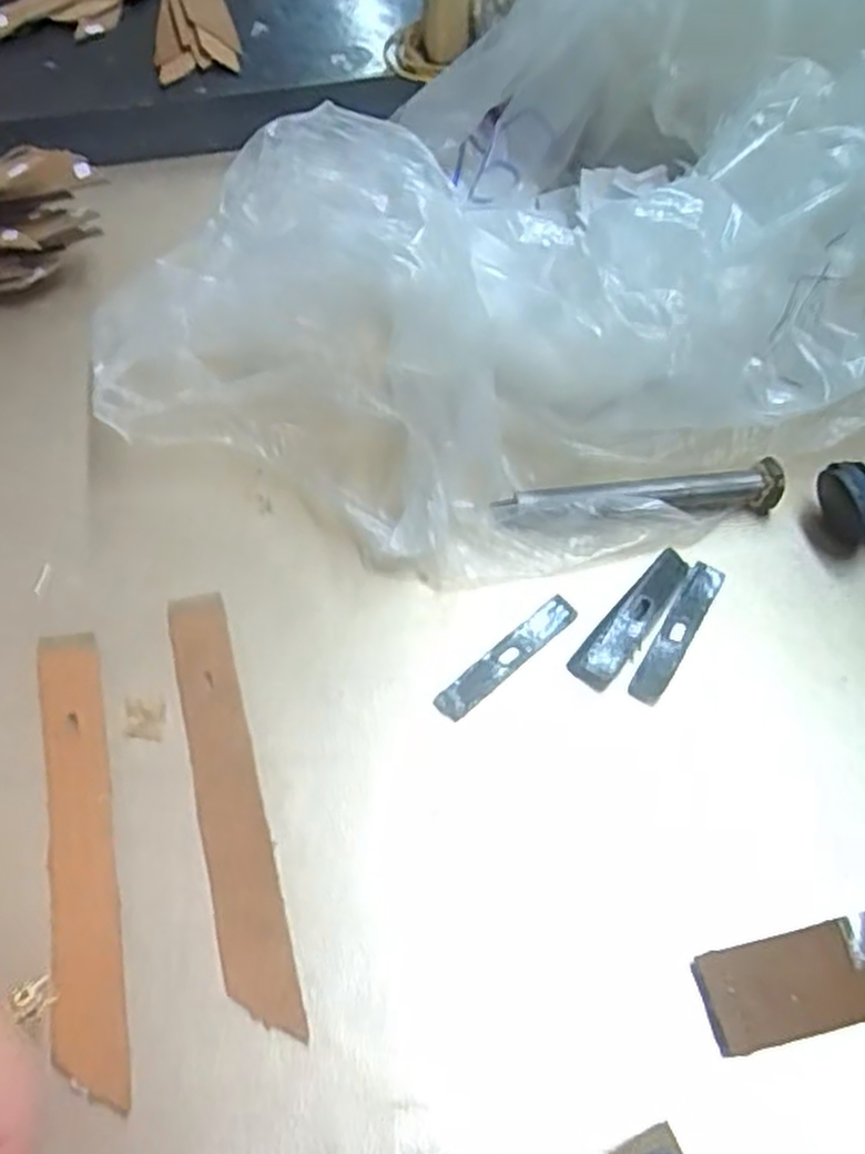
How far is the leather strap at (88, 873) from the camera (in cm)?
22.6
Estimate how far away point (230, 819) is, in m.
0.232
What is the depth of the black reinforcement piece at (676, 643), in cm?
26.1
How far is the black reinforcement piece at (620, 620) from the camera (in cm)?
26.1
